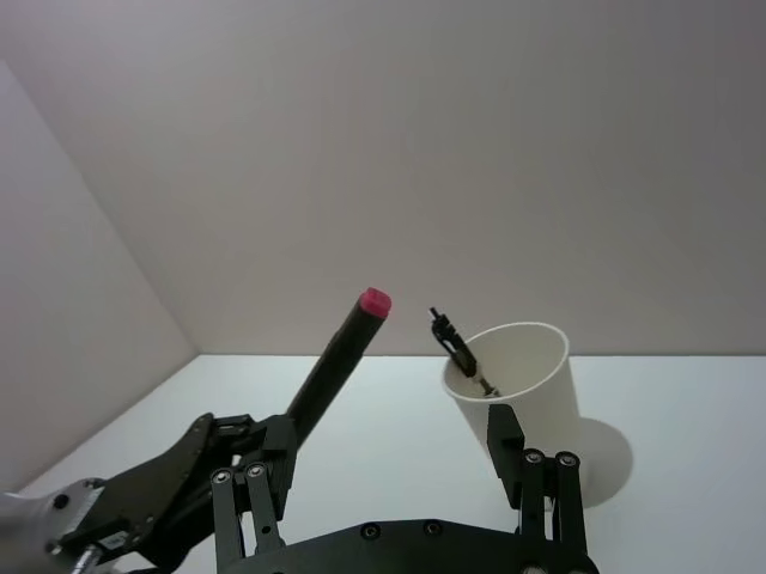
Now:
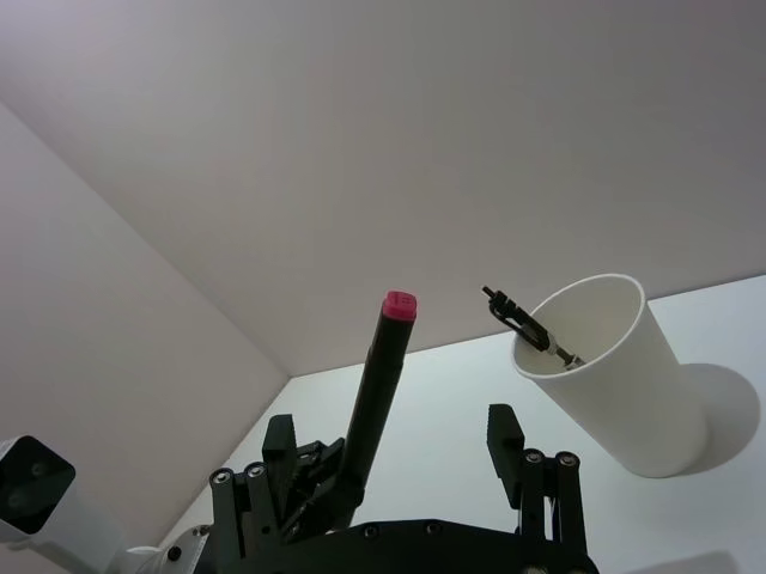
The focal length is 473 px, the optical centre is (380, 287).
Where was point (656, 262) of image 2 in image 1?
[574, 322]
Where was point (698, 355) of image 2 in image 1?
[591, 410]
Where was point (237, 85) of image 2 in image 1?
[233, 53]
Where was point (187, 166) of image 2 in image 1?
[152, 115]
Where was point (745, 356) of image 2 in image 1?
[628, 418]
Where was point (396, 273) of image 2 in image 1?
[339, 276]
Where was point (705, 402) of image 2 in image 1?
[590, 450]
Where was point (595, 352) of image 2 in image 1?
[514, 388]
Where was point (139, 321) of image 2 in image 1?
[52, 259]
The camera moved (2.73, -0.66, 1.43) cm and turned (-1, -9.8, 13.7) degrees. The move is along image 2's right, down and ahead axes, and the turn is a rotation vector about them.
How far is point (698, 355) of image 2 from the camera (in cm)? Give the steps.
In image 1: (591, 410)
Lens distortion: small
With the camera's turn undone = (591, 410) rotated by (1, 9.8, -13.7) degrees = (721, 345)
Disparity in x = 721 − 698 = 23 px
Pixels from centre = 721 − 380 = 341 px
Depth = (focal length × move right − pixels from centre × move ahead) ÷ disparity = (473 × 2.73 − 341 × 1.43) ÷ 23 = (1291.29 − 487.63) ÷ 23 = 803.66 ÷ 23 = 34.9 cm
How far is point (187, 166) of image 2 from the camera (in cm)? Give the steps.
In image 1: (152, 115)
Lens distortion: small
With the camera's turn undone = (152, 115) rotated by (1, 9.8, -13.7) degrees = (211, 164)
Disparity in x = 211 − 187 = 24 px
Pixels from centre = 211 − 380 = -169 px
Depth = (focal length × move right − pixels from centre × move ahead) ÷ disparity = (473 × 2.73 − (-169) × 1.43) ÷ 24 = (1291.29 − (-241.67)) ÷ 24 = 1532.96 ÷ 24 = 63.9 cm
